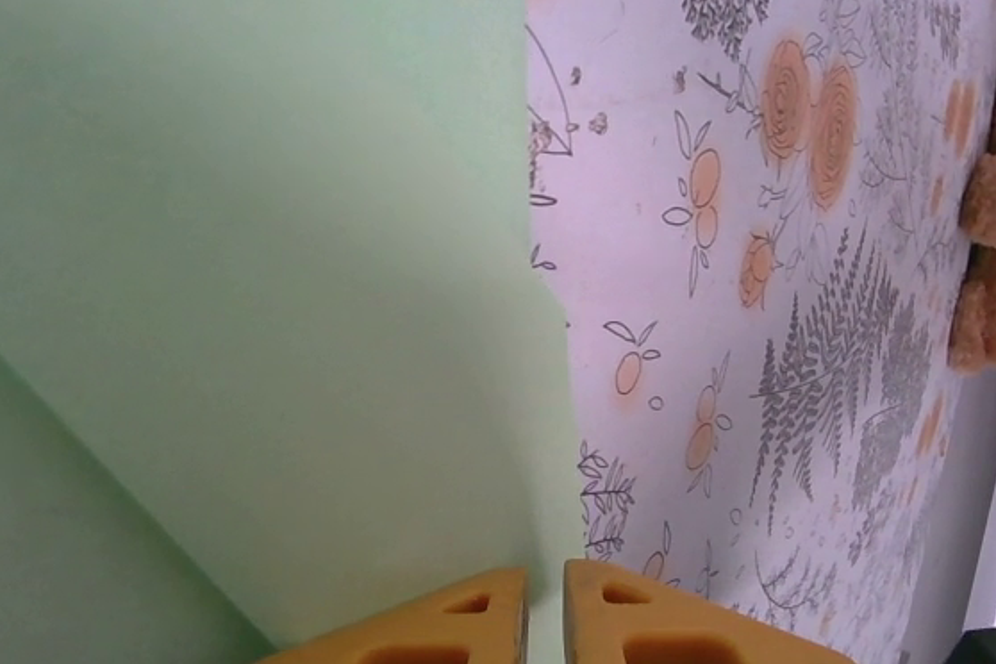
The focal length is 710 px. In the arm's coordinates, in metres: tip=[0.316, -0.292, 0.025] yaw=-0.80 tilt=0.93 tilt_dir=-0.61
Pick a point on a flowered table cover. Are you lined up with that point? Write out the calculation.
Flowered table cover: pixel (763, 81)
Spot straight below the gripper: (467, 560)
Offset right in the picture ≈ 0.094 m
Offset up in the picture ≈ 0.069 m
Picture right, in the arm's axes = (cos(yaw), sin(yaw)) = (cos(-0.80), sin(-0.80)) = (0.697, -0.717)
Picture up, in the arm's axes = (-sin(yaw), cos(yaw)) = (0.717, 0.697)
Move = offset right × picture right + offset up × picture up = 0.094 × (0.697, -0.717) + 0.069 × (0.717, 0.697) = (0.115, -0.019) m
Goal = tip + move = (0.316, -0.292) + (0.115, -0.019) = (0.431, -0.311) m
Length of the move = √(0.115² + (-0.019)²) = 0.117 m
Lined up (within 0.02 m)? 0.117 ≥ 0.02, so no
